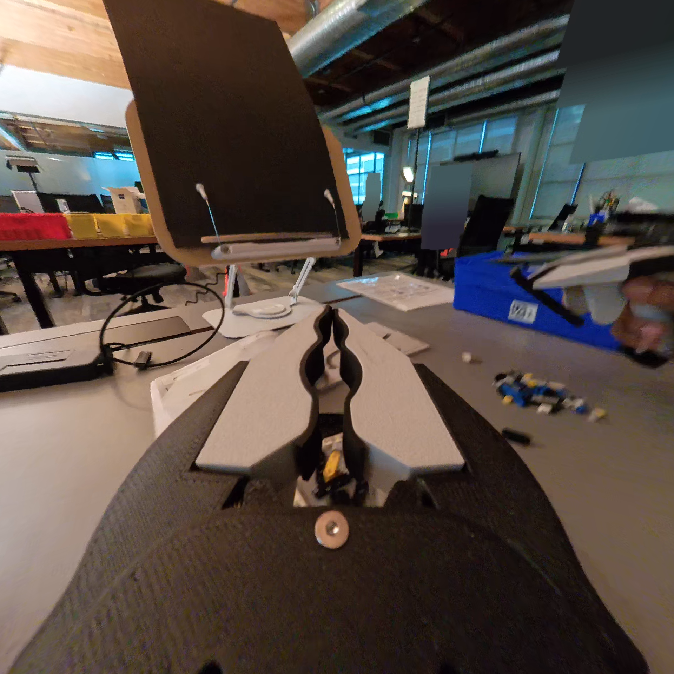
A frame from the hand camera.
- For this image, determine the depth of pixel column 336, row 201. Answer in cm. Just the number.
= 51.1
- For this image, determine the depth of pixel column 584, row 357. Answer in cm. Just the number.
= 41.2
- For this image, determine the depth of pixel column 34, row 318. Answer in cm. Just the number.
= 251.3
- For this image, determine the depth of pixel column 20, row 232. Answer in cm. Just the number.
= 118.2
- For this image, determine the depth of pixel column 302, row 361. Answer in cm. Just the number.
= 9.6
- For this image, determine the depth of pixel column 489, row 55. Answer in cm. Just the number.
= 389.5
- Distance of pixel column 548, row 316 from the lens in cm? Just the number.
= 47.0
